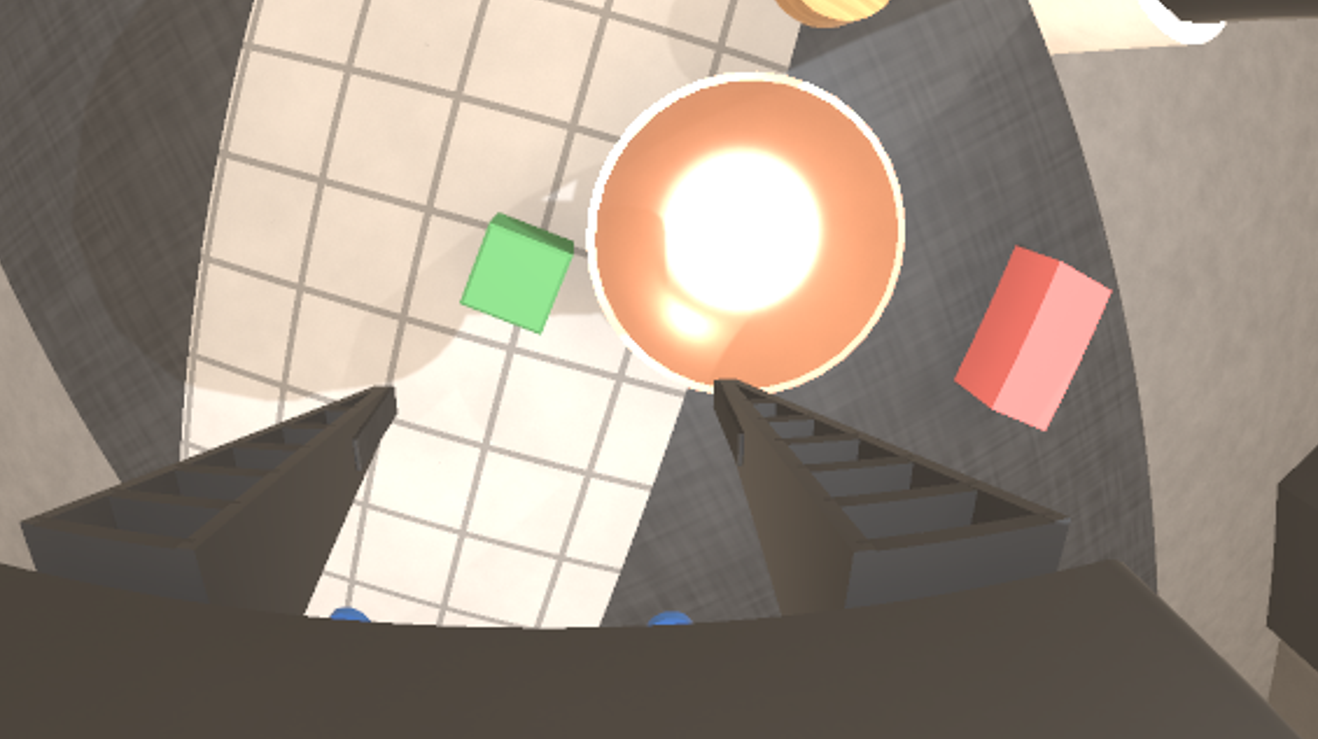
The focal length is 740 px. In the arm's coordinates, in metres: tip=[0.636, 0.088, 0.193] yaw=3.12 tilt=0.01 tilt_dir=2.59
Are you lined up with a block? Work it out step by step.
Block: at (519, 273)
Spot straight below the gripper: (565, 274)
Error right in the image: about -0.016 m
Error up in the image: about 0.008 m
Image right, in the arm's axes = (cos(yaw), sin(yaw)) = (cos(3.12), sin(3.12)) = (-1.000, 0.022)
Image up, in the arm's axes = (-sin(yaw), cos(yaw)) = (-0.022, -1.000)
Move = error right * image right + error up * image up = -0.016 * (-1.000, 0.022) + 0.008 * (-0.022, -1.000) = (0.016, -0.008) m
Goal = tip + move = (0.636, 0.088) + (0.016, -0.008) = (0.652, 0.080) m
Length of the move = sqrt(0.016^2 + (-0.008)^2) = 0.018 m
Lined up (within 0.02 m)? 0.018 < 0.02, so yes
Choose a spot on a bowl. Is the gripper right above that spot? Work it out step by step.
Bowl: at (745, 231)
Spot straight below the gripper: (565, 274)
Error right in the image: about 0.073 m
Error up in the image: about 0.016 m
Image right, in the arm's axes = (cos(yaw), sin(yaw)) = (cos(3.12), sin(3.12)) = (-1.000, 0.022)
Image up, in the arm's axes = (-sin(yaw), cos(yaw)) = (-0.022, -1.000)
Move = error right * image right + error up * image up = 0.073 * (-1.000, 0.022) + 0.016 * (-0.022, -1.000) = (-0.073, -0.014) m
Goal = tip + move = (0.636, 0.088) + (-0.073, -0.014) = (0.563, 0.074) m
Length of the move = sqrt((-0.073)^2 + (-0.014)^2) = 0.074 m
Lined up (within 0.02 m)? 0.074 >= 0.02, so no
